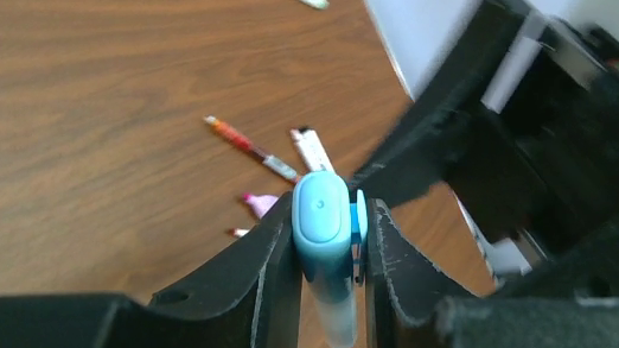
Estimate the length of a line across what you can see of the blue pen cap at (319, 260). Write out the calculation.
Actual span ≈ 1.3 cm
Edges: (300, 262), (351, 259)
Span in pixels = sqrt((351 - 300)^2 + (262 - 259)^2) = 51 px
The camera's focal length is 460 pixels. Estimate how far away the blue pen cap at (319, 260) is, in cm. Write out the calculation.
Distance = focal length * actual span / span in pixels = 460 * 1.3 / 51 = 11.7 cm
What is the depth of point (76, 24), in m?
0.331
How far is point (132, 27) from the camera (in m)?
0.361
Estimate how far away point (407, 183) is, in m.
0.196
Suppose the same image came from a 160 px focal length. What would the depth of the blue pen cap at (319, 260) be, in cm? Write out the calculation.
Distance = focal length * actual span / span in pixels = 160 * 1.3 / 51 = 4.1 cm
